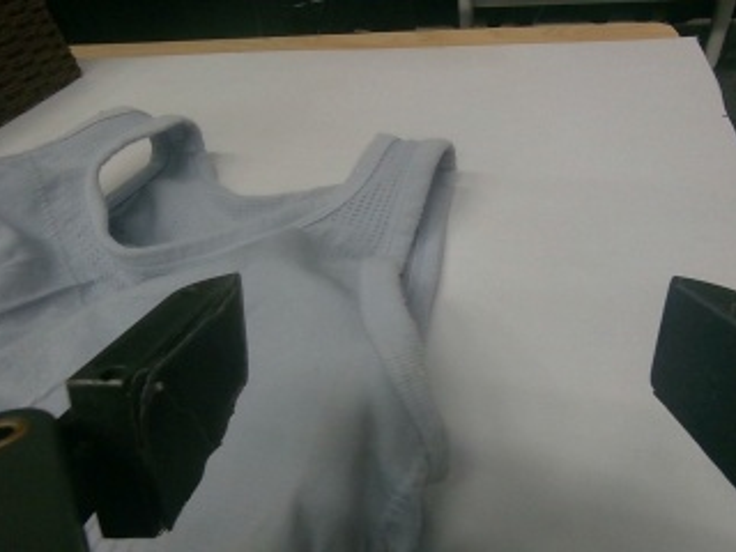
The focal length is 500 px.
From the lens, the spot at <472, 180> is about 28.1 centimeters away.
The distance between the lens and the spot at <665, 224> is 23.0 centimeters.
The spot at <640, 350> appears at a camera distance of 18.5 centimeters.
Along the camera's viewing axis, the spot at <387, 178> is 26.7 centimeters out.
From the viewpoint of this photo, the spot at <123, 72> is 50.3 centimeters away.
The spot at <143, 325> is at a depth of 7.8 centimeters.
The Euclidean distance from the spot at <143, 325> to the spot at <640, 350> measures 17.7 centimeters.
